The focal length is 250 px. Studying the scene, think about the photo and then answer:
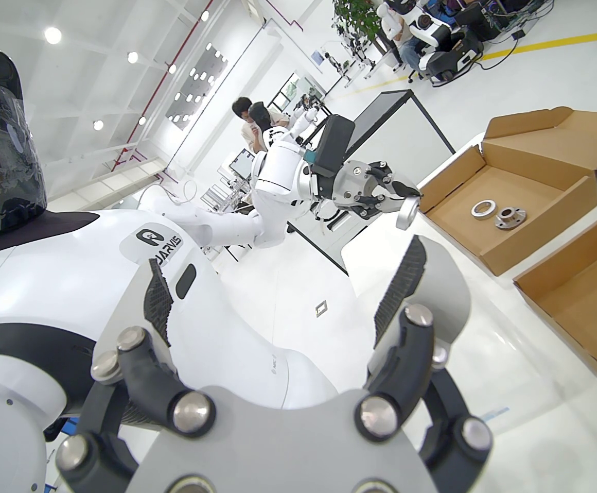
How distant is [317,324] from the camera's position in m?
1.98

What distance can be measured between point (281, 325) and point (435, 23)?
355.9 centimetres

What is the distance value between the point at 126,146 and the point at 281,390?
247.19 inches

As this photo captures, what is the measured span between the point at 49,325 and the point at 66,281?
0.05 meters

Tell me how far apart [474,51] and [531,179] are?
3.46 meters

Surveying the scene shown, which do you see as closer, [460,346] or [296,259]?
[460,346]

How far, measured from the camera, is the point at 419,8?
7.906 ft

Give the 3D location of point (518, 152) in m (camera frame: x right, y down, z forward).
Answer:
(0.477, -0.203, 0.526)

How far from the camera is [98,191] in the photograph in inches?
176.47

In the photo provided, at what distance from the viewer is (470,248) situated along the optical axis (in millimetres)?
542

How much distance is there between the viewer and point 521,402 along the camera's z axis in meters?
0.32

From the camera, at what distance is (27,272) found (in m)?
0.24

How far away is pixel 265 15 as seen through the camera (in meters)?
4.25

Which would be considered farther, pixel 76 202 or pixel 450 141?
pixel 76 202

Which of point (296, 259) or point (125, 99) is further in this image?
point (125, 99)

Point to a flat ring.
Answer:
(486, 207)

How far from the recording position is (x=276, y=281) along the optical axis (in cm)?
312.3

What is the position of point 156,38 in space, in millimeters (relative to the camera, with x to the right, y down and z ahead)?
(-2440, -3537, 3916)

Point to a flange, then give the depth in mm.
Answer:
(507, 219), 501 mm
